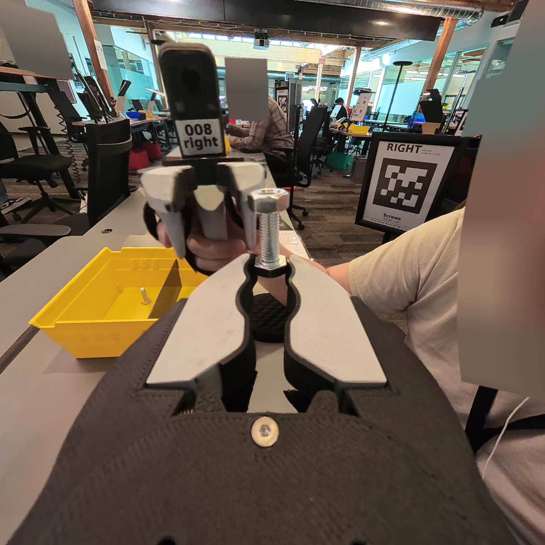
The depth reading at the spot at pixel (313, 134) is 2.07 m.
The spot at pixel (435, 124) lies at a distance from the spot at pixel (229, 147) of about 2.08 m.
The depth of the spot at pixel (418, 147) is 0.65 m.
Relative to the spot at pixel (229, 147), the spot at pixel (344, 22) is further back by 2.75 m.
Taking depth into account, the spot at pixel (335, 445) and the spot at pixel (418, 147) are 0.82 m apart.
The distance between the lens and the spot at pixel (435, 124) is 2.30 m.
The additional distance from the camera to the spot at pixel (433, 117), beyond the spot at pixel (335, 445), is 2.29 m.
